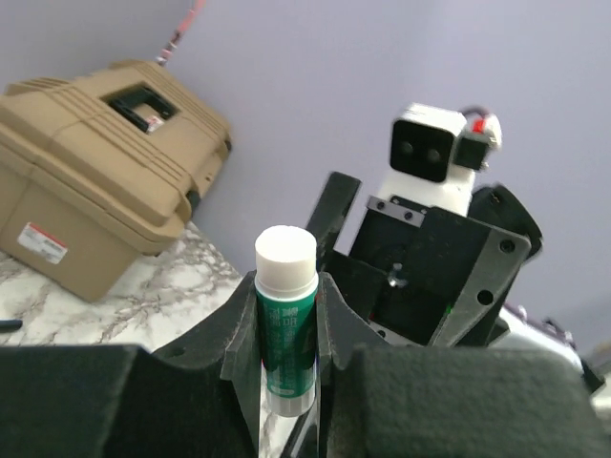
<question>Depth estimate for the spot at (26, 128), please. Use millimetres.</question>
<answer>Approximately 401 millimetres</answer>
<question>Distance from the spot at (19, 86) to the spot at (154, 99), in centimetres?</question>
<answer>Approximately 22.6 centimetres</answer>
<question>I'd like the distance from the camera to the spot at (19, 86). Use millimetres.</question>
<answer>Approximately 435 millimetres</answer>
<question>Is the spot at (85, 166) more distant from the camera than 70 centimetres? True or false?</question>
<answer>False</answer>
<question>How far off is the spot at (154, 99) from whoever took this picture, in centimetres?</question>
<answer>Approximately 64.0 centimetres</answer>
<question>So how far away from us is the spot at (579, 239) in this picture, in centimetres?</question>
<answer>Approximately 67.1 centimetres</answer>
